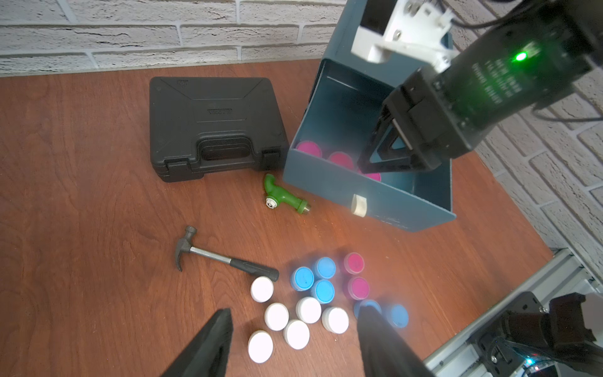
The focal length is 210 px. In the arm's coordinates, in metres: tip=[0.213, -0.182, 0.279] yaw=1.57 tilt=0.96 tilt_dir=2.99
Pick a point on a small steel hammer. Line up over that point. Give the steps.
Small steel hammer: at (254, 269)
Going straight down, the gripper lands at: (259, 312)
Gap right in the image: about -0.013 m
Gap up in the image: about 0.059 m
Image right, in the arm's axes = (cos(yaw), sin(yaw)) = (cos(1.57), sin(1.57)) = (0.001, 1.000)
Image up, in the arm's axes = (-sin(yaw), cos(yaw)) = (-1.000, 0.001)
Move = gap right * image right + gap up * image up = -0.013 * (0.001, 1.000) + 0.059 * (-1.000, 0.001) = (-0.059, -0.013) m
Target = tip + move = (0.213, -0.182) + (-0.059, -0.013) = (0.154, -0.195) m
Distance to move = sqrt((-0.059)^2 + (-0.013)^2) = 0.060 m
Already lined up (within 0.02 m)? 0.060 >= 0.02, so no
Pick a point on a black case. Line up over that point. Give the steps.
Black case: at (216, 122)
Going straight down, the gripper lands at: (259, 312)
Gap right in the image: about -0.103 m
Gap up in the image: about 0.286 m
Image right, in the arm's axes = (cos(yaw), sin(yaw)) = (cos(1.57), sin(1.57)) = (0.001, 1.000)
Image up, in the arm's axes = (-sin(yaw), cos(yaw)) = (-1.000, 0.001)
Move = gap right * image right + gap up * image up = -0.103 * (0.001, 1.000) + 0.286 * (-1.000, 0.001) = (-0.286, -0.103) m
Target = tip + move = (0.213, -0.182) + (-0.286, -0.103) = (-0.073, -0.285) m
Distance to move = sqrt((-0.286)^2 + (-0.103)^2) = 0.304 m
Already lined up (within 0.02 m)? 0.304 >= 0.02, so no
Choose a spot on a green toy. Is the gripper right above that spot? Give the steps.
Green toy: at (279, 195)
Going straight down, the gripper lands at: (259, 312)
Gap right in the image: about 0.021 m
Gap up in the image: about 0.182 m
Image right, in the arm's axes = (cos(yaw), sin(yaw)) = (cos(1.57), sin(1.57)) = (0.001, 1.000)
Image up, in the arm's axes = (-sin(yaw), cos(yaw)) = (-1.000, 0.001)
Move = gap right * image right + gap up * image up = 0.021 * (0.001, 1.000) + 0.182 * (-1.000, 0.001) = (-0.182, 0.021) m
Target = tip + move = (0.213, -0.182) + (-0.182, 0.021) = (0.031, -0.161) m
Distance to move = sqrt((-0.182)^2 + 0.021^2) = 0.183 m
Lined up (within 0.02 m)? 0.183 >= 0.02, so no
